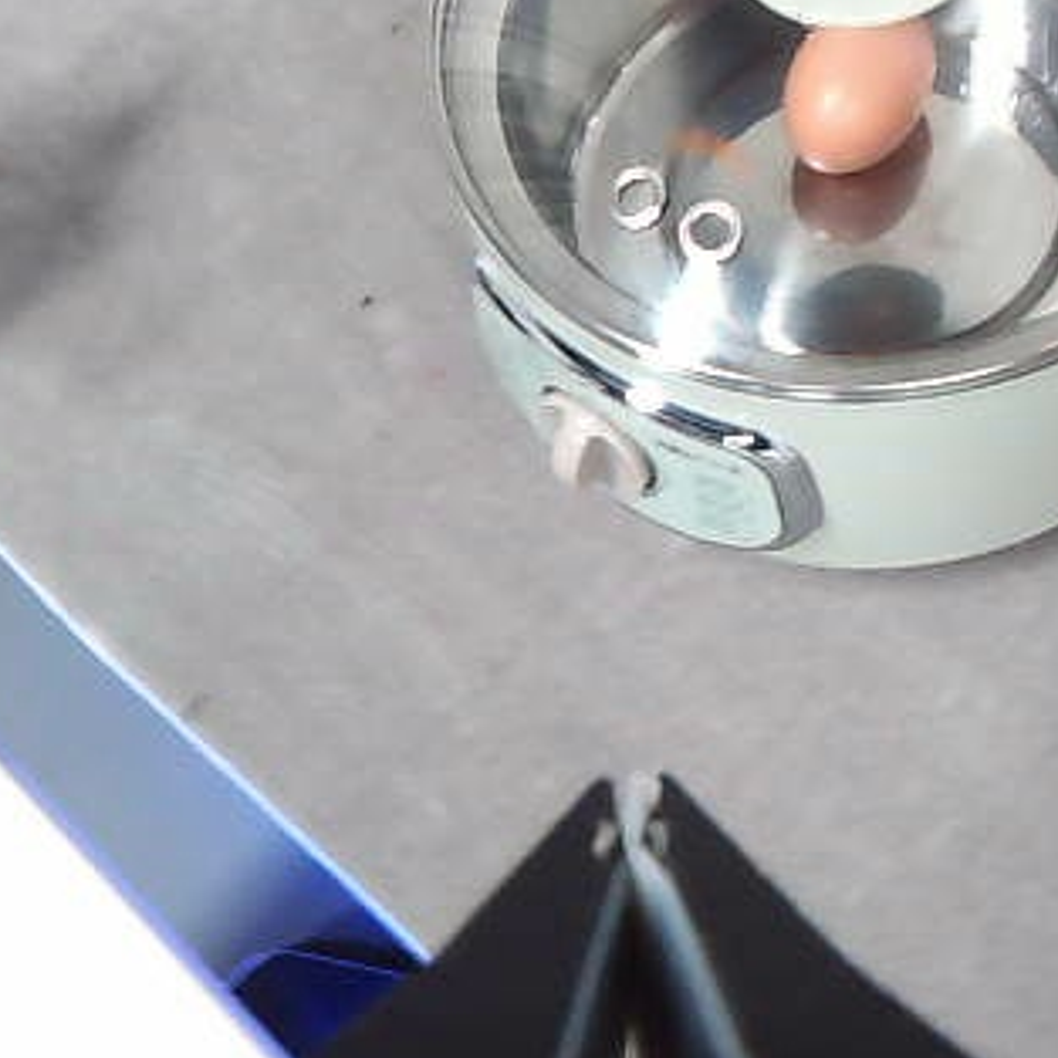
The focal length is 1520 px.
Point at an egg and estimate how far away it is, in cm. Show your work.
Position in the image: (860, 96)
Edge pixels: (782, 106), (930, 93)
Size in pixels = √((930 − 782)² + (106 − 93)²) = 149 px
Actual size ≈ 4.5 cm
Distance from the camera = focal length × actual size ÷ size in pixels = 1520 × 4.5 ÷ 149 = 45.9 cm
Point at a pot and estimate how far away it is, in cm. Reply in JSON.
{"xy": [981, 461], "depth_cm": 39.3}
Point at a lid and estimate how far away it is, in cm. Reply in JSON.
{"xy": [1046, 18], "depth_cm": 48.0}
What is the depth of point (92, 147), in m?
0.600
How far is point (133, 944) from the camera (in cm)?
48.5
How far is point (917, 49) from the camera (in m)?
0.457
